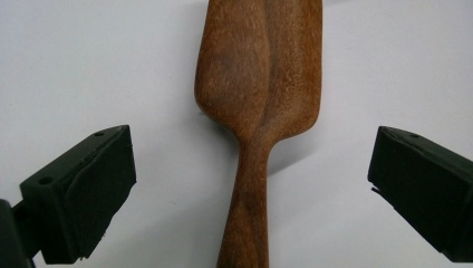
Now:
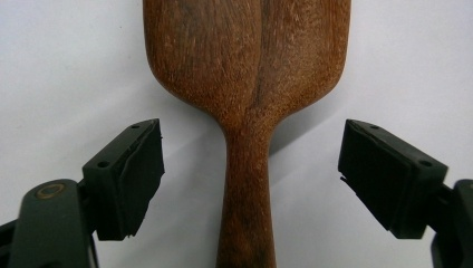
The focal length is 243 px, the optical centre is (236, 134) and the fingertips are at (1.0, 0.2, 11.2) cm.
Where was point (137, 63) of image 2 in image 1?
[178, 100]
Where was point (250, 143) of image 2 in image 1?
[257, 150]
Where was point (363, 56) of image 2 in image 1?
[330, 119]
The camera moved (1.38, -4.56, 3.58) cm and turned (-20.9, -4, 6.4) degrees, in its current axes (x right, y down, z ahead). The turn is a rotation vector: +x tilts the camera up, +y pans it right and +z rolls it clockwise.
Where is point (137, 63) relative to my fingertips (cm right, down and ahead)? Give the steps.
In image 1: (178, 100)
Lens distortion: small
With the camera's turn undone = (178, 100) rotated by (20.9, 4, -6.4) degrees = (181, 9)
Disparity in y = 9 - 63 = -54 px
Pixels from centre = 9 - 134 = -125 px
Depth = (focal length * move down - pixels from centre * move ahead) / disparity = (243 * (-4.56) - (-125) * 3.58) / (-54) = (-1108.08 - (-447.5)) / (-54) = -660.58 / (-54) = 12.2 cm
Right of the camera = (x - centre x) * depth / focal length = (137 - 236) * 12.2 / 243 = -5.0 cm
Down from the camera = (y - centre y) * depth / focal length = (63 - 134) * 12.2 / 243 = -3.6 cm
Offset = (right, down, depth) - fingertips = (-5.0, -3.6, 12.2) - (1.0, 0.2, 11.2) = (-6.0, -3.8, 1.0) cm
Is that point where the fingertips would close? no
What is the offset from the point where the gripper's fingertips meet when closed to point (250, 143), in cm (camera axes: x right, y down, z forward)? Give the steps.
In image 1: (257, 150)
Lens distortion: small
With the camera's turn undone = (257, 150) rotated by (20.9, 4, -6.4) degrees = (272, 55)
Disparity in y = 55 - 143 = -88 px
Pixels from centre = 55 - 134 = -79 px
Depth = (focal length * move down - pixels from centre * move ahead) / disparity = (243 * (-4.56) - (-79) * 3.58) / (-88) = (-1108.08 - (-282.82)) / (-88) = -825.26 / (-88) = 9.4 cm
Right of the camera = (x - centre x) * depth / focal length = (250 - 236) * 9.4 / 243 = 0.5 cm
Down from the camera = (y - centre y) * depth / focal length = (143 - 134) * 9.4 / 243 = 0.3 cm
Offset = (right, down, depth) - fingertips = (0.5, 0.3, 9.4) - (1.0, 0.2, 11.2) = (-0.5, 0.1, -1.8) cm
Is that point where the fingertips would close? yes
